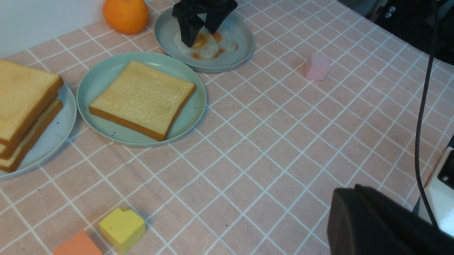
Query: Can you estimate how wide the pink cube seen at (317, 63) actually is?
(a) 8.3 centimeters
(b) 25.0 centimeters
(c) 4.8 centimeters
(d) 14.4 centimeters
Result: (c)
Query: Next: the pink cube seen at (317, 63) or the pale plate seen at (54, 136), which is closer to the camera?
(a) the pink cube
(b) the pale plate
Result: (b)
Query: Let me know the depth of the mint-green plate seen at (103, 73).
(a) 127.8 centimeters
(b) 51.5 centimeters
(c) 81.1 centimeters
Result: (b)
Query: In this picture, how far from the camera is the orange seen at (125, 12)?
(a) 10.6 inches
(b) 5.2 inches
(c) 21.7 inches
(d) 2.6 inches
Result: (c)
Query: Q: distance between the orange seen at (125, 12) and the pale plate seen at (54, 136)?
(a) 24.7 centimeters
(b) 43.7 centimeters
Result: (a)
